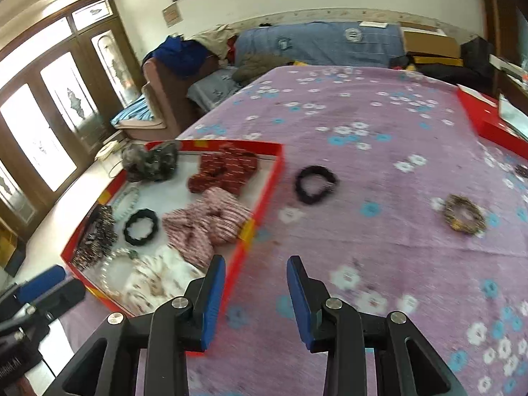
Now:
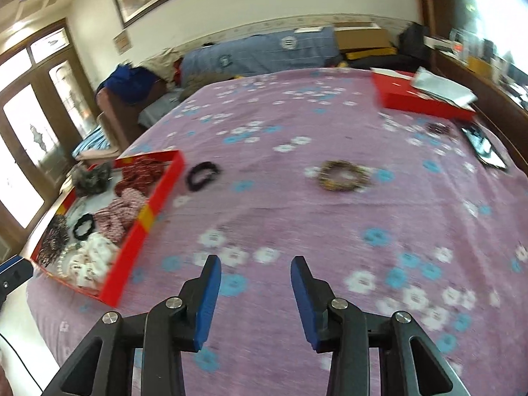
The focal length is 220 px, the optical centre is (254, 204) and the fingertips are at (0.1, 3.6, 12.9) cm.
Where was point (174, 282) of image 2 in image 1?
[300, 336]
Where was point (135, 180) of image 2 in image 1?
[222, 176]
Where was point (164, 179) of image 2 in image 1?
[267, 181]
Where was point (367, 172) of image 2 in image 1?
[482, 214]
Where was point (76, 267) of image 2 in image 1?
[139, 296]
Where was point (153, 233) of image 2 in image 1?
[254, 256]
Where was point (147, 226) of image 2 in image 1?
[248, 247]
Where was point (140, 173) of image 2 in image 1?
[231, 168]
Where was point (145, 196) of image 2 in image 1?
[241, 203]
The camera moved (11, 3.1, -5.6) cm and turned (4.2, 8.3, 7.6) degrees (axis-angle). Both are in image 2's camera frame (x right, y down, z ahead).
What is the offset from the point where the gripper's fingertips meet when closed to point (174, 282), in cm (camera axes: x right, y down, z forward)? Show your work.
Match in image 1: (300, 336)
Lens distortion: too large to triangulate
Estimated depth ≈ 20.7 cm
Right of the camera ≈ -8.4 cm
Down from the camera ≈ 8.2 cm
Offset = (right, down, depth) - fingertips = (-8.4, 8.2, 20.7) - (0.1, 3.6, 12.9) = (-8.5, 4.6, 7.8) cm
Would closing now pinch that exact spot? no
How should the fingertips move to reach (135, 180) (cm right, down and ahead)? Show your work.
Match in image 1: (222, 176)
Lens distortion: too large to triangulate
Estimated depth ≈ 30.6 cm
Right of the camera ≈ -18.7 cm
Down from the camera ≈ -3.7 cm
Offset = (right, down, depth) - fingertips = (-18.7, -3.7, 30.6) - (0.1, 3.6, 12.9) = (-18.8, -7.3, 17.7) cm
Would closing now pinch that exact spot? no
